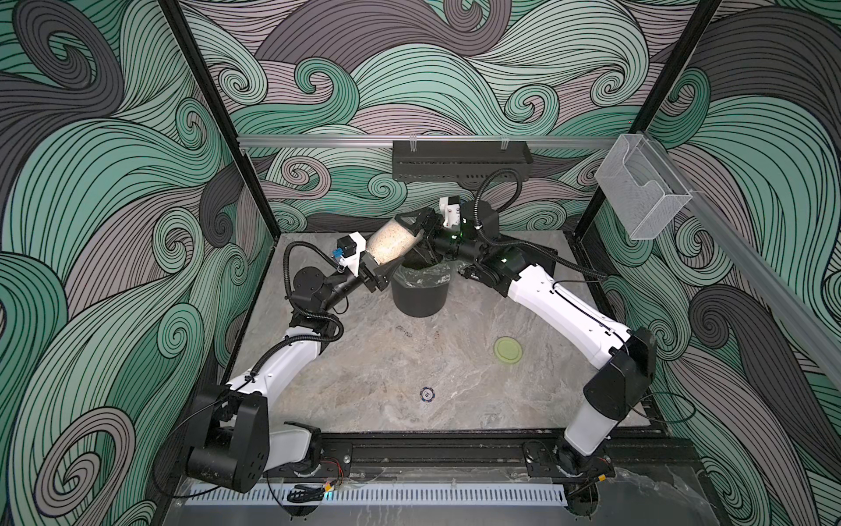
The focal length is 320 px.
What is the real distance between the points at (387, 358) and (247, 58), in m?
0.873
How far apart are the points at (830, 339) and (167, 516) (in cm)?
128.2
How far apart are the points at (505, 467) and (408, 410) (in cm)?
26.1
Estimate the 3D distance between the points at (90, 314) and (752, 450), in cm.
128.5
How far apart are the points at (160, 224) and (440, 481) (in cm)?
85.8
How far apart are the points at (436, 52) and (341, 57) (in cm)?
24.5
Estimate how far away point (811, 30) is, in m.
0.549
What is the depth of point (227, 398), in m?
0.442
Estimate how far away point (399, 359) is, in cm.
91.8
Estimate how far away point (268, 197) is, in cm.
114.4
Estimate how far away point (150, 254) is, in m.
0.685
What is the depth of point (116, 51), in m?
0.605
